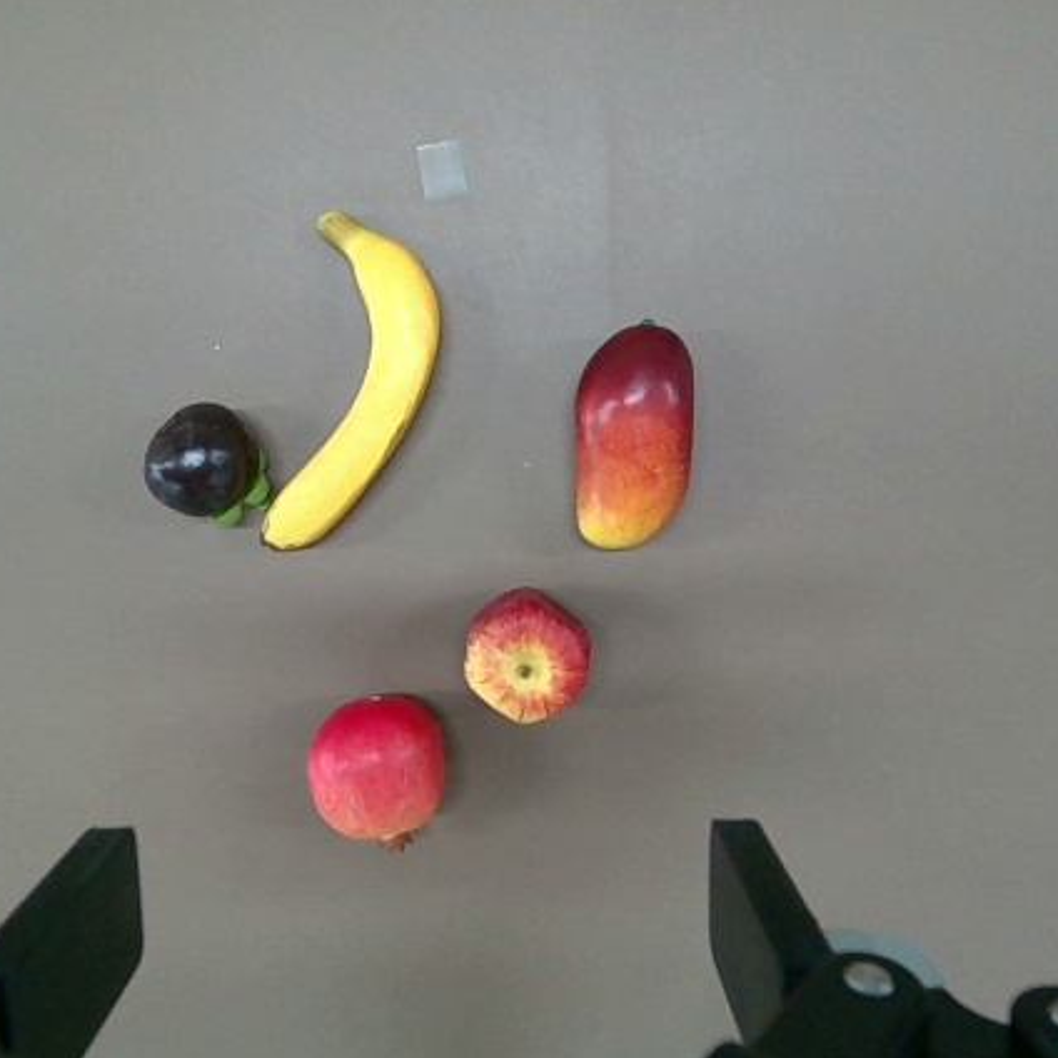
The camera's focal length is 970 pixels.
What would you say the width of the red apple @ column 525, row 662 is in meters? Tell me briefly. It measures about 0.067 m.
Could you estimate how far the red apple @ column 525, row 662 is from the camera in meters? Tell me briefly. The depth is 0.513 m.
